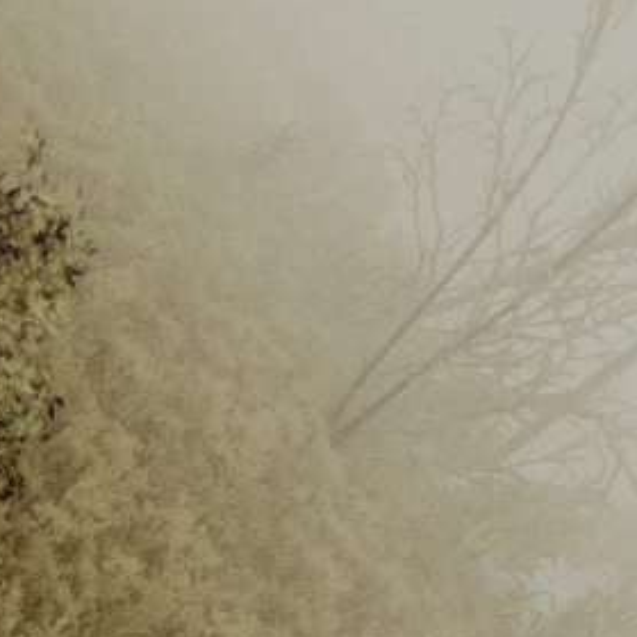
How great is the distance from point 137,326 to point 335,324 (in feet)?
17.0

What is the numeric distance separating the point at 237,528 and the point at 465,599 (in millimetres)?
5116

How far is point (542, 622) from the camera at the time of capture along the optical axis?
1109cm

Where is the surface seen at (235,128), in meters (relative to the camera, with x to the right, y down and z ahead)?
(-2.09, -4.75, 17.43)

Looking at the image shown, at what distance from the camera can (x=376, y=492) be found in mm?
11457

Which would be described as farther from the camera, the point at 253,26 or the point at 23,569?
the point at 253,26

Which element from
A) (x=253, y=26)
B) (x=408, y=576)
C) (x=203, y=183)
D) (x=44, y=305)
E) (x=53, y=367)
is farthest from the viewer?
(x=253, y=26)

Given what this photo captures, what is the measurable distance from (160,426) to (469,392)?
7.76m

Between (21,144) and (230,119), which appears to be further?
(230,119)

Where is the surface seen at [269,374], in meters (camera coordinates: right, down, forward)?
(-0.78, 0.73, 10.97)

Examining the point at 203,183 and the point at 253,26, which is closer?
the point at 203,183

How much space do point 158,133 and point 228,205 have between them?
208 centimetres

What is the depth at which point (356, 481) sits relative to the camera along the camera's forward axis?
439 inches

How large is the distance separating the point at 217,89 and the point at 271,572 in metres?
13.1

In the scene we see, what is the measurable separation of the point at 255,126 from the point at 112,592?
1485 centimetres

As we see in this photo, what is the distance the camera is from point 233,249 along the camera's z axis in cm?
1220

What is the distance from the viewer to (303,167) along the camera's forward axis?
56.9 ft

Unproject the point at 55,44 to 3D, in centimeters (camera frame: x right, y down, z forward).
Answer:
(-467, -484, 1178)

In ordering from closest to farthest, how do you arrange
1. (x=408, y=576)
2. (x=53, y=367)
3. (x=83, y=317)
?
(x=53, y=367) < (x=83, y=317) < (x=408, y=576)

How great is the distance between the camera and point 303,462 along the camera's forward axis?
370 inches

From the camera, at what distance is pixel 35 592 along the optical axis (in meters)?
5.83
